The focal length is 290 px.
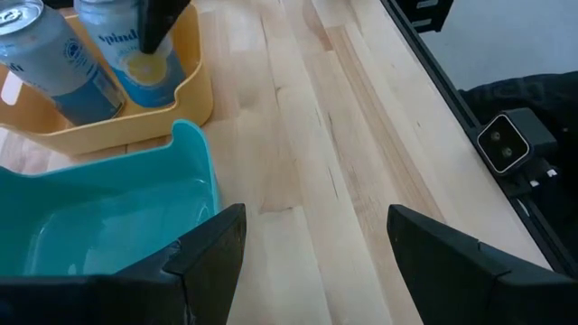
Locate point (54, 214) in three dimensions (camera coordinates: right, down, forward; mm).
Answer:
(-228, 47, 278)

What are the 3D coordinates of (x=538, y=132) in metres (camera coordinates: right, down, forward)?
(0.206, -0.028, 0.241)

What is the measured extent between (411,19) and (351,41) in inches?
12.73

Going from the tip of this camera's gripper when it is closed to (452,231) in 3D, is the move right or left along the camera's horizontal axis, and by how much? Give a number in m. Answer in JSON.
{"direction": "right", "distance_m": 0.035}

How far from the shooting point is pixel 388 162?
11.66 inches

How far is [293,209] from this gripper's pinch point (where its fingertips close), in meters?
0.17

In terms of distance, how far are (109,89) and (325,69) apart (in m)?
0.25

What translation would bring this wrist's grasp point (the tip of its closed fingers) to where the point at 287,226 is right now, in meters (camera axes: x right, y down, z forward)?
(-0.014, 0.037, 0.160)

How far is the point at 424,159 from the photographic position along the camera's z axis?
296 mm

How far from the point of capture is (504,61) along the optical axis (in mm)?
1495

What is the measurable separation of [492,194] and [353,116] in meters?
0.15

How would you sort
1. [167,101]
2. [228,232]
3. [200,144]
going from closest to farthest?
1. [228,232]
2. [200,144]
3. [167,101]

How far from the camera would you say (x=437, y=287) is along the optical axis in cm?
7.6

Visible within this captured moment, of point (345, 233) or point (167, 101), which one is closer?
point (345, 233)

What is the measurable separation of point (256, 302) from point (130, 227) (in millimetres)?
138

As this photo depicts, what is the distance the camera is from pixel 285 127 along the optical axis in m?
0.33

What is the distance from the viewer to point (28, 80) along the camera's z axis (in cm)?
26.7

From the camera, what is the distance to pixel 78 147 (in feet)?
0.98

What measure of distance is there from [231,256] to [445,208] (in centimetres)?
24.3

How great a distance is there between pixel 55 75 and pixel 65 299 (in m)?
0.32

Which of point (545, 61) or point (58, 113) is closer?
point (58, 113)

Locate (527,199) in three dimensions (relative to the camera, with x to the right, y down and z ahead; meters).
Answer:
(0.218, 0.032, 0.267)

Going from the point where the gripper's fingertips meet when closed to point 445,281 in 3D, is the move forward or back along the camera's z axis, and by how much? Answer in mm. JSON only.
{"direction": "back", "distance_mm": 37}

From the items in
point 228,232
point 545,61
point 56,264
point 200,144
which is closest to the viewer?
point 228,232

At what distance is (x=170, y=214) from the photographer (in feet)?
0.91

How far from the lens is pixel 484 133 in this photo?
0.28m

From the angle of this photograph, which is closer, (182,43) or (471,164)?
(471,164)
